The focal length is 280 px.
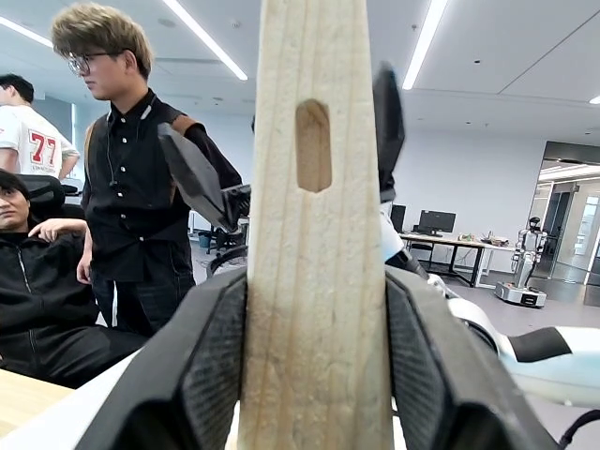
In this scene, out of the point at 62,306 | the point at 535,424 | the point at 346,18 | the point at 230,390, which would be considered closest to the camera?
the point at 535,424

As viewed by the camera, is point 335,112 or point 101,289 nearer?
point 335,112

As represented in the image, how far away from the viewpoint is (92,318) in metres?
1.09

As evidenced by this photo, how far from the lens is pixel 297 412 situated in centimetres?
7.4

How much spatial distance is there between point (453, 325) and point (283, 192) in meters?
0.06

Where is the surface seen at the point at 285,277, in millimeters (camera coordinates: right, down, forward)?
(-7, 8, 80)

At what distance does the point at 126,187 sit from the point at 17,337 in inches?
23.12

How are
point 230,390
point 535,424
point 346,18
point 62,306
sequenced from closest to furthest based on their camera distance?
point 535,424
point 230,390
point 346,18
point 62,306

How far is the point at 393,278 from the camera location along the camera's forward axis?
0.08 meters

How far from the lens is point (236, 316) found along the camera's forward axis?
0.07m

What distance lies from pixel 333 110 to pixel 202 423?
0.09 metres

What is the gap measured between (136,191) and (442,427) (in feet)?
3.73

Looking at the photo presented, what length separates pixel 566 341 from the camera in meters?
0.29

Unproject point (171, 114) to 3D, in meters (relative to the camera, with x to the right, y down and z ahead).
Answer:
(-0.465, -0.445, 0.952)

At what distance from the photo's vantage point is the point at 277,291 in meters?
0.08

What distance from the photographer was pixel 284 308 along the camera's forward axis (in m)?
0.08

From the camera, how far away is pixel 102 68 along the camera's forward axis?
854 millimetres

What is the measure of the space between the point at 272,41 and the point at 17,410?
682mm

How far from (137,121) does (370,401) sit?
1148mm

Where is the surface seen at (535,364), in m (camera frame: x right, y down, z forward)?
(0.229, 0.118, 0.288)

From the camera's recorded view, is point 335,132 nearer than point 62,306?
Yes

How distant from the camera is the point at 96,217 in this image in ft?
3.32

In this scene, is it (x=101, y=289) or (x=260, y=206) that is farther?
(x=101, y=289)
